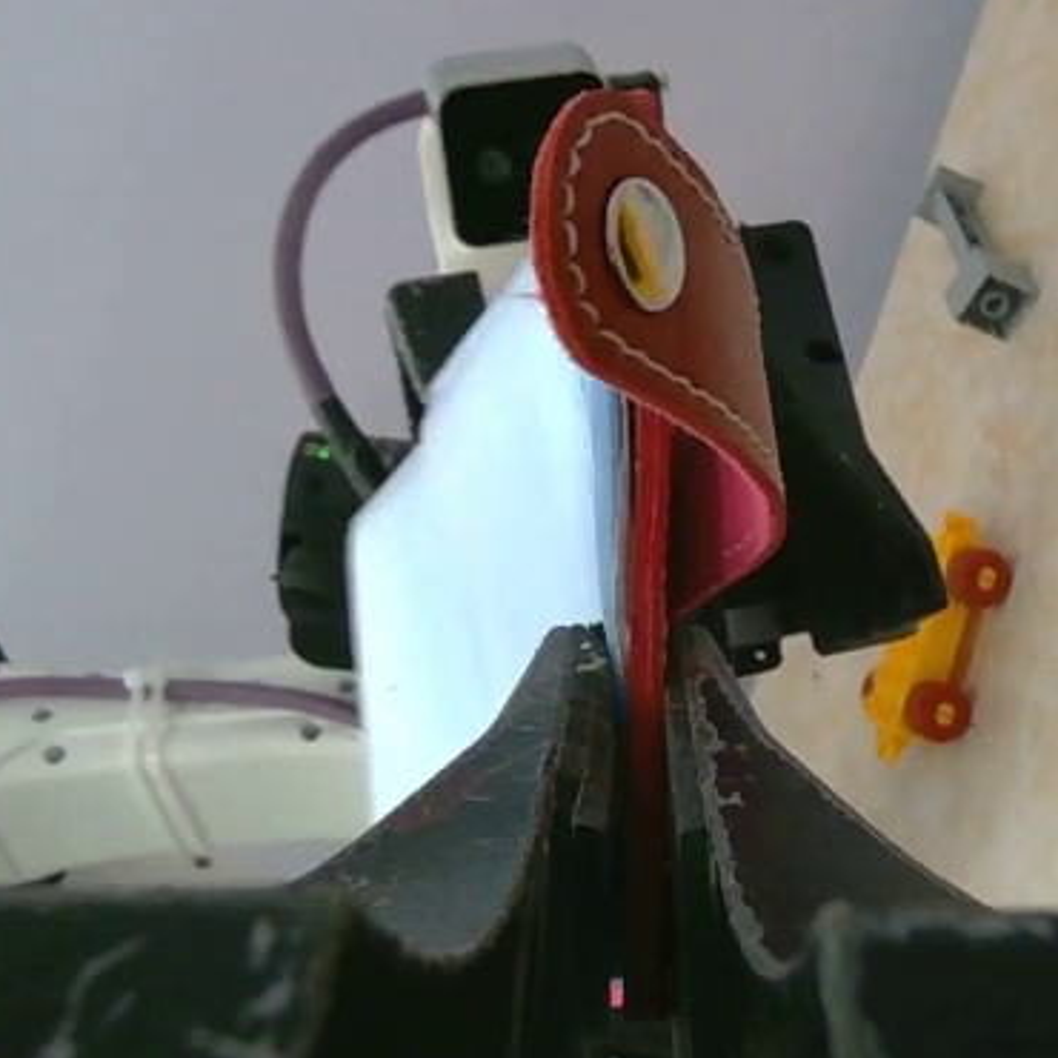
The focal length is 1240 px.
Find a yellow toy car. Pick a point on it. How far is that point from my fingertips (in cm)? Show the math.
Where the fingertips would meet: pixel (639, 651), depth ≈ 14.9 cm
Yellow toy car: pixel (919, 707), depth ≈ 55.9 cm
Forward = object depth − fingertip depth = 55.9 − 14.9 = 41.0 cm
Right of the fingertips ≈ 11.5 cm
Down from the fingertips ≈ 8.2 cm
Straight-line distance = √(forward² + right² + down²) = √(41.0² + 11.5² + 8.2²) = 43.4 cm
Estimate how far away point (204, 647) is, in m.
0.770
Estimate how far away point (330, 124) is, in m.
0.770
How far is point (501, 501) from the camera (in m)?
0.174
